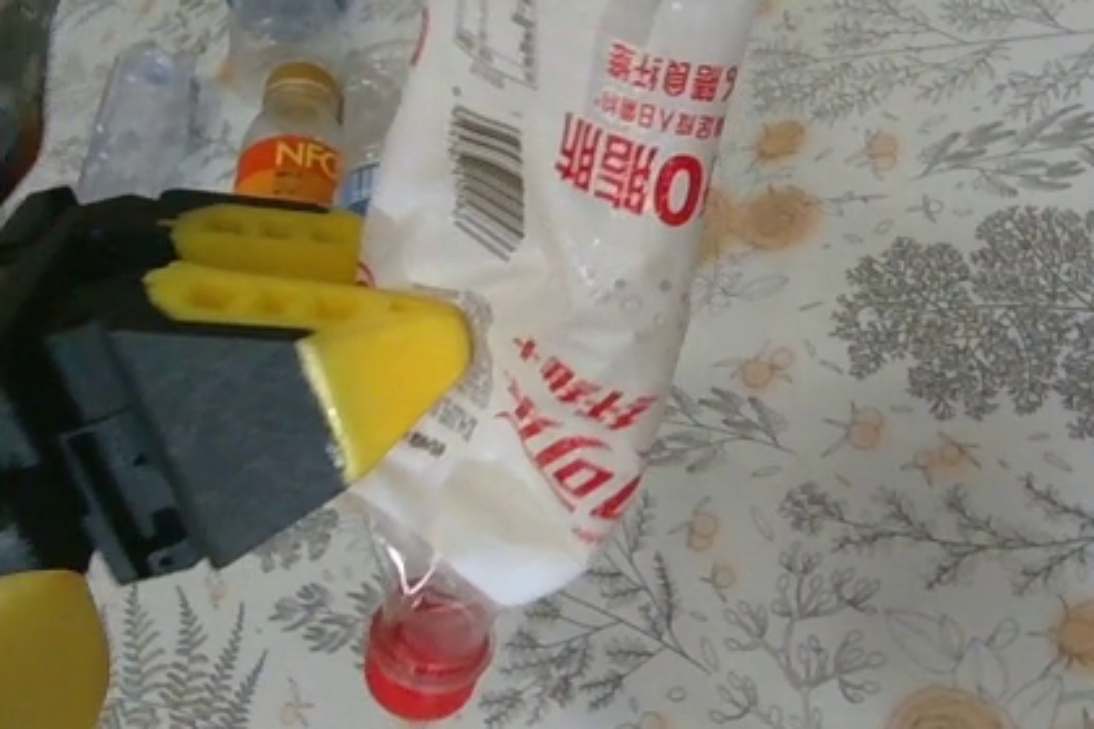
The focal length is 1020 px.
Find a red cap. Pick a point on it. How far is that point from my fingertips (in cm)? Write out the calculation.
Where the fingertips would meet: pixel (609, 615), depth ≈ 9.3 cm
Red cap: pixel (428, 646), depth ≈ 23.7 cm
Forward = object depth - fingertip depth = 23.7 - 9.3 = 14.4 cm
Right of the fingertips ≈ -4.0 cm
Down from the fingertips ≈ 6.2 cm
Total distance = √(forward² + right² + down²) = √(14.4² + (-4.0)² + 6.2²) = 16.2 cm
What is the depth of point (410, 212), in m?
0.212
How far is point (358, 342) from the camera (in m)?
0.196
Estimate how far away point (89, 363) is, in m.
0.186
